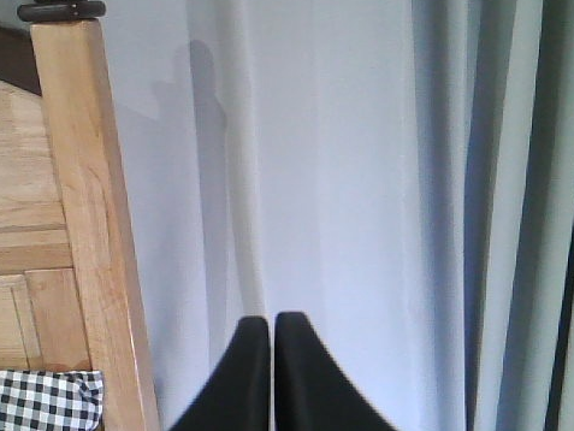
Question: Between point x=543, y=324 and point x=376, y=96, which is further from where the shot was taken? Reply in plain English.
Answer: Of point x=376, y=96 and point x=543, y=324, the more remote from the camera is point x=543, y=324.

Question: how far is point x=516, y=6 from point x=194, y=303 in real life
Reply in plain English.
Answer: Taking depth into account, point x=194, y=303 and point x=516, y=6 are 61.3cm apart.

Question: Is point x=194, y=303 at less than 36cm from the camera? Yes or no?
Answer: No.

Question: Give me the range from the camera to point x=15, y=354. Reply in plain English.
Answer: By my estimate, point x=15, y=354 is 77.8cm from the camera.

